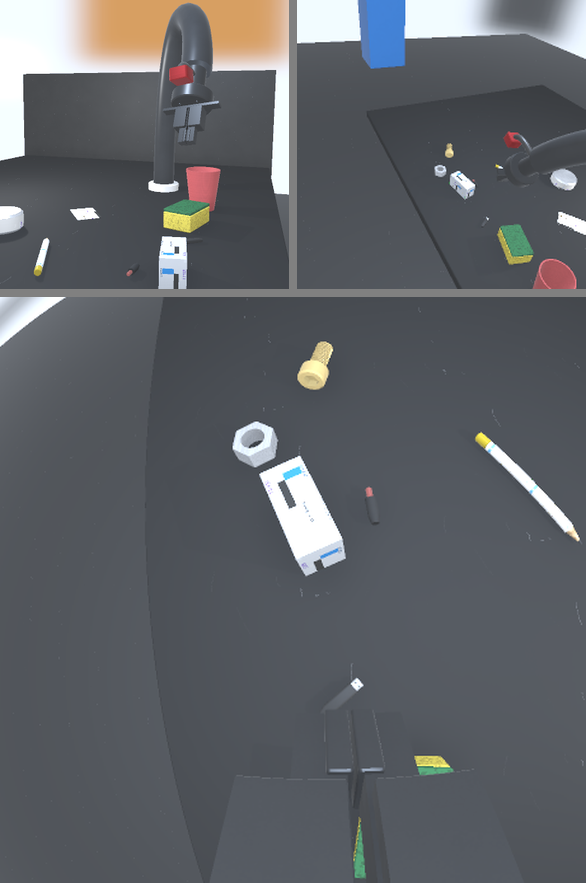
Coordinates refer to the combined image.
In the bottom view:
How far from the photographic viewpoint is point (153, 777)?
3.659 ft

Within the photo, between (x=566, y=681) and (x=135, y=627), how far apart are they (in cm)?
133.5

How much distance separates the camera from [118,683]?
1230 mm

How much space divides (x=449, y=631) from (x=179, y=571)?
0.814 feet

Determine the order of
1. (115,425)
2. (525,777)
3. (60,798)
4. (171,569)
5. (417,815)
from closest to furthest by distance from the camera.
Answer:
(417,815) → (525,777) → (171,569) → (60,798) → (115,425)

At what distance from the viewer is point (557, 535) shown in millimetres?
262

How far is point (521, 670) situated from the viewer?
0.245 meters

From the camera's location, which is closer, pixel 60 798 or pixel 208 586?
pixel 208 586

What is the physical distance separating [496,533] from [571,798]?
0.254 meters

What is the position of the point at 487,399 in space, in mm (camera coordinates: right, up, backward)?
(211, 209, -307)

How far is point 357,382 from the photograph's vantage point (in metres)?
0.341

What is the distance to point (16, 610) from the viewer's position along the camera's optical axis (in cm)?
145.0

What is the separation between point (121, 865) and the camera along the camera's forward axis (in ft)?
3.430

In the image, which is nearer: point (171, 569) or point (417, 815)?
point (417, 815)

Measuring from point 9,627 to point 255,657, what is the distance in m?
1.856

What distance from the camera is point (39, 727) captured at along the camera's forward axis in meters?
1.265

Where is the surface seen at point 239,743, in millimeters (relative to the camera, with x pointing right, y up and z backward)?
(-45, -129, -277)
